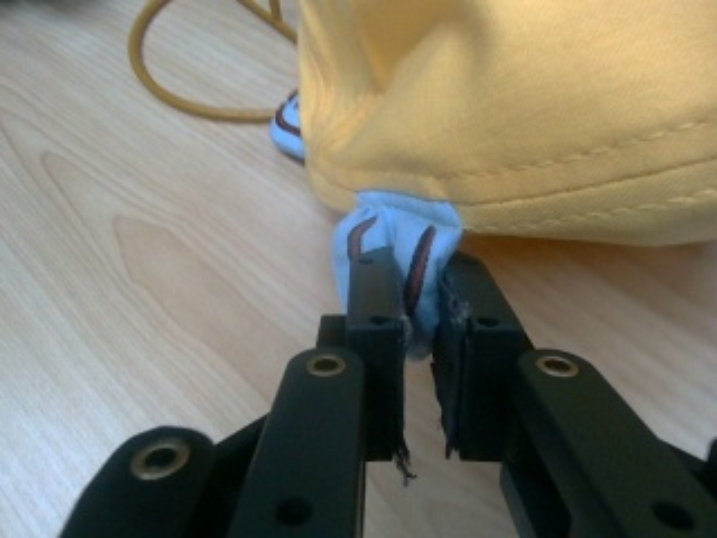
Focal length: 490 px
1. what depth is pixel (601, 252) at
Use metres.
The camera is 0.181 metres from pixel (601, 252).
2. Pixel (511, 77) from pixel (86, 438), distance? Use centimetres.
Looks like 15.7 centimetres.
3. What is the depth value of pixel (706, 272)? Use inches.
It's about 6.9 inches away.
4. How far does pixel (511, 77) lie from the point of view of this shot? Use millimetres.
The depth is 105 millimetres.
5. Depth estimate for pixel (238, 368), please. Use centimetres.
It's roughly 16.2 centimetres from the lens.
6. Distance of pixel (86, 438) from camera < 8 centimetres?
Nope
